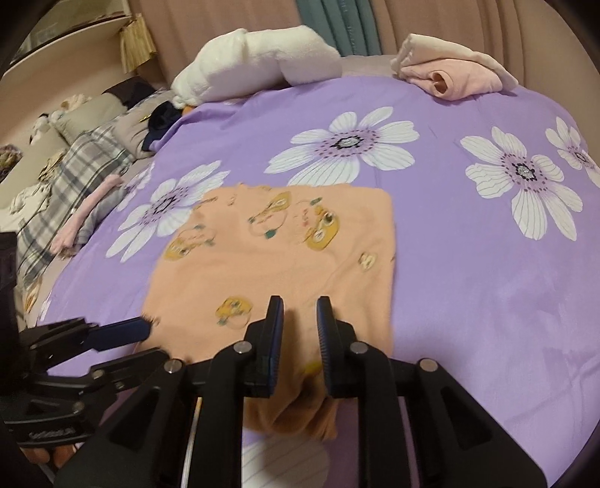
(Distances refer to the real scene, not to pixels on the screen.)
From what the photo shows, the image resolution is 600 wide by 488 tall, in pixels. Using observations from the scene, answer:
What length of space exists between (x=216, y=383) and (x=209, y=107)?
2.123ft

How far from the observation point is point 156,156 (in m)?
0.497

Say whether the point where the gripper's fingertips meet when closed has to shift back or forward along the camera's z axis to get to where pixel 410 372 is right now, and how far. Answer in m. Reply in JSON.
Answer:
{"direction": "back", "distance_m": 0.062}

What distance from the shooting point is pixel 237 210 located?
23.1 centimetres

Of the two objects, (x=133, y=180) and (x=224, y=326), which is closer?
(x=224, y=326)

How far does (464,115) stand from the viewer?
0.294 m

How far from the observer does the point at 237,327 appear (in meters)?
0.134

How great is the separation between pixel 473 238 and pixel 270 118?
475 millimetres

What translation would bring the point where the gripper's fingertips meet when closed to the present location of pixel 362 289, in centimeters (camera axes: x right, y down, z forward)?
(3.5, -1.0, 0.2)

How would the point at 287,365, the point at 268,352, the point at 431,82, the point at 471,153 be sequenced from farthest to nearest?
the point at 431,82, the point at 471,153, the point at 287,365, the point at 268,352

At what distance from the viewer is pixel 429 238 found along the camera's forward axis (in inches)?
7.09

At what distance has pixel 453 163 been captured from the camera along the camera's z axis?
242 mm

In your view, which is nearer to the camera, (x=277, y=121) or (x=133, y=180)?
(x=277, y=121)

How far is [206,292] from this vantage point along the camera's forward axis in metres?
0.156

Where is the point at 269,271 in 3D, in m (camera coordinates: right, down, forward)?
(-0.024, 0.020, 0.175)

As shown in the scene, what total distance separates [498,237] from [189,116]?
705 mm

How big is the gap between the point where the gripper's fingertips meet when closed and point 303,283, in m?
0.033

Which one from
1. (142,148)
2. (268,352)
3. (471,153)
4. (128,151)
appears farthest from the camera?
(128,151)

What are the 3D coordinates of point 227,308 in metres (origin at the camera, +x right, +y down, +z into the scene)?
(-0.050, 0.042, 0.146)

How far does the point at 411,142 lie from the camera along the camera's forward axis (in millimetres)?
298

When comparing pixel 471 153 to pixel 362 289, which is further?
pixel 471 153

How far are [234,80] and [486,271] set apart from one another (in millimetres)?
611

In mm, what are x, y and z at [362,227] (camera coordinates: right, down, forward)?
(43, -13, 159)

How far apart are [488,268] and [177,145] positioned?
2.165ft

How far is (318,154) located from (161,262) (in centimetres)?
26.4

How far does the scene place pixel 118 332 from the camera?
121 mm

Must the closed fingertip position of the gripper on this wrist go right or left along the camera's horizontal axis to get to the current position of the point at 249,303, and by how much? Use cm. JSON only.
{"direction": "left", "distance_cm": 3.6}
